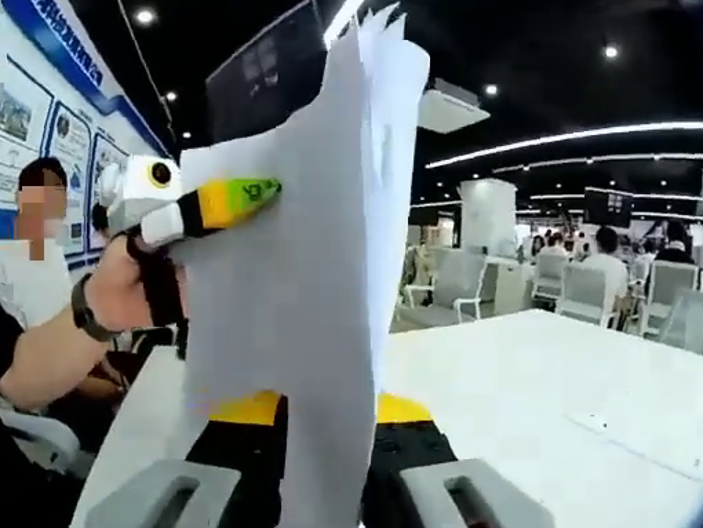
**Which is further into the scene, the surface at x=115, y=305 or the surface at x=257, y=42?**
Farther: the surface at x=257, y=42

**how far away is the surface at x=445, y=408 from the camera in this shot**
Somewhere near 35.7 centimeters.

**From this vantage point, how far off is the surface at x=545, y=301?**
Roughly 283.7 centimeters from the viewpoint.

**Is the surface at x=525, y=445 nearer to the camera than the surface at x=560, y=339, or the other way round?**
The nearer one is the surface at x=525, y=445.

**depth from camera for the surface at x=422, y=306**
I'd say 249.9 centimeters.

**how far away is the surface at x=115, y=305 from the surface at x=525, y=445**
approx 45.9 centimeters

